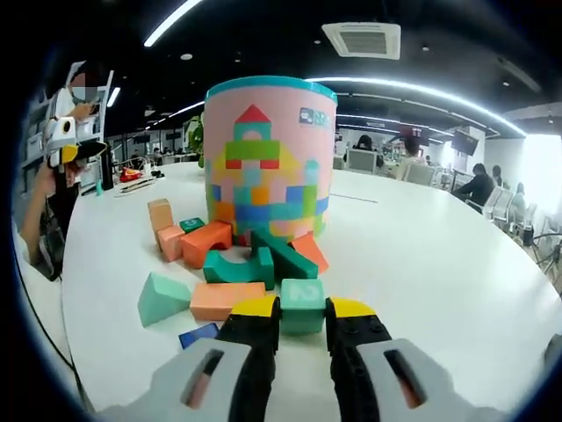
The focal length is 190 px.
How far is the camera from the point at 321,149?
20.9cm

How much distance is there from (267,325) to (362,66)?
13.010 feet

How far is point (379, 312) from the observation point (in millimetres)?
131

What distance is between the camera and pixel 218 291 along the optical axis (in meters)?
0.127

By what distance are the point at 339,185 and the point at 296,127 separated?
0.439 meters

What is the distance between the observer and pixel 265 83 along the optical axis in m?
0.154

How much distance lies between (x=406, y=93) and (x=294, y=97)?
532.2 cm

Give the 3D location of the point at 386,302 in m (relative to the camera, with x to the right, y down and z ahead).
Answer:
(0.083, 0.081, 0.140)

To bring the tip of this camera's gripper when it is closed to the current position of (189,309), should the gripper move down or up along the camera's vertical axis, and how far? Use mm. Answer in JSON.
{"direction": "down", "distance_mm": 24}

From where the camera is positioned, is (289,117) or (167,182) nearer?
(289,117)

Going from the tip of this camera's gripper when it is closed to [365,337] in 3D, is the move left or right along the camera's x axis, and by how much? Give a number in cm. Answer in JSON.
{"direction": "right", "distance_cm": 1.8}

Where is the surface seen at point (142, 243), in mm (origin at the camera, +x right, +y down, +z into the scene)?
(-228, 42, 201)

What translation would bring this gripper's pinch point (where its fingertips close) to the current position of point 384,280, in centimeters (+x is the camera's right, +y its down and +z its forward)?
(8.1, 1.4, 4.2)

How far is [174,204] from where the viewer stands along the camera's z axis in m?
0.364

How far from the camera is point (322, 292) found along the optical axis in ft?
0.395

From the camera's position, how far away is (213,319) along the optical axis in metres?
0.114

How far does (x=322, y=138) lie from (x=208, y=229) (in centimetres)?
17.2

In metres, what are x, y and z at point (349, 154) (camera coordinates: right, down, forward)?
(0.796, -0.895, 2.547)

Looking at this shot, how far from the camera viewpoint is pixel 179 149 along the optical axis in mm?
5241

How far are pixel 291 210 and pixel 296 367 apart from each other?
16.3 cm

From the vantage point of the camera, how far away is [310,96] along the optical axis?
0.174 meters

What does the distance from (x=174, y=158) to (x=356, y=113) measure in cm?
632.4

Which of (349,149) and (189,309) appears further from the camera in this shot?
(349,149)

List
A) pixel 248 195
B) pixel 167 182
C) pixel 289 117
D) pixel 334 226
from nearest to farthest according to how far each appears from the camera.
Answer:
1. pixel 289 117
2. pixel 248 195
3. pixel 334 226
4. pixel 167 182

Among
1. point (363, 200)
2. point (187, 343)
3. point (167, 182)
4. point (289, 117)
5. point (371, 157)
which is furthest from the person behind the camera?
point (371, 157)

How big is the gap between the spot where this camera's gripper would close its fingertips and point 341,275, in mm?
64

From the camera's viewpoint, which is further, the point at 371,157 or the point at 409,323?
the point at 371,157
